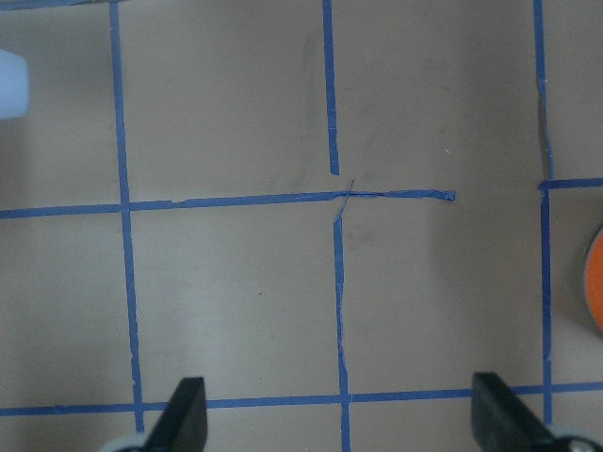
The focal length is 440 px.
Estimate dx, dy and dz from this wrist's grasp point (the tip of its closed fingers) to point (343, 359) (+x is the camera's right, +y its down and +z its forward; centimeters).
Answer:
(3.6, 9.8, 35.6)

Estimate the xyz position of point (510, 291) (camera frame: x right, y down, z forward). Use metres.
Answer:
(0.241, 0.074, 0.508)

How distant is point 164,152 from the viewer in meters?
0.50

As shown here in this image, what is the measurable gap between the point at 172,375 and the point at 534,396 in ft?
1.41

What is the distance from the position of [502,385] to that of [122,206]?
18.18 inches

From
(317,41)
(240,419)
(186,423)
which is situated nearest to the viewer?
(186,423)

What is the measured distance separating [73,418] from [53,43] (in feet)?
1.44

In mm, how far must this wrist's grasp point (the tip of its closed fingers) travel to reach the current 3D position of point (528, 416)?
66

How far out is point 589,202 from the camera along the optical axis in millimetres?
497

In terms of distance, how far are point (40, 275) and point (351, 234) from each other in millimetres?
366

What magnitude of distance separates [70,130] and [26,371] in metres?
0.29

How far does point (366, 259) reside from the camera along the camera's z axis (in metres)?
0.51

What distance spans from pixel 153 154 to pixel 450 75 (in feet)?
1.14

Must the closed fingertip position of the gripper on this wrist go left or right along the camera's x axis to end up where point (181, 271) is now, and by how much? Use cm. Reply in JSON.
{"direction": "left", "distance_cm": 15.3}

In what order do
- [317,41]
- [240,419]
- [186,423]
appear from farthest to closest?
[240,419] > [317,41] > [186,423]

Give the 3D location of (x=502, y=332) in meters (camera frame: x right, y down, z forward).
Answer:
(0.234, 0.124, 0.512)

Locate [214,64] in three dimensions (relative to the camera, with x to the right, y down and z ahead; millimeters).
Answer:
(-99, -182, 489)

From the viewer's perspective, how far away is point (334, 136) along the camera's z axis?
1.621ft

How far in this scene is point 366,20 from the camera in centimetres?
48.3

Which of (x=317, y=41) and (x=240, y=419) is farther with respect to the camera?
(x=240, y=419)

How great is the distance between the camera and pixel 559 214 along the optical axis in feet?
1.64

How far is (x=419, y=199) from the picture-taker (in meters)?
0.50

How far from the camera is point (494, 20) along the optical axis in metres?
0.48

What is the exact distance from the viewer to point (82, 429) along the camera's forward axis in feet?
1.73

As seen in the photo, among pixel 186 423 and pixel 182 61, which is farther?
pixel 182 61

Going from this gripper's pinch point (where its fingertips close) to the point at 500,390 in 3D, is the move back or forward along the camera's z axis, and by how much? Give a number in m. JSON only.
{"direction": "back", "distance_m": 0.030}
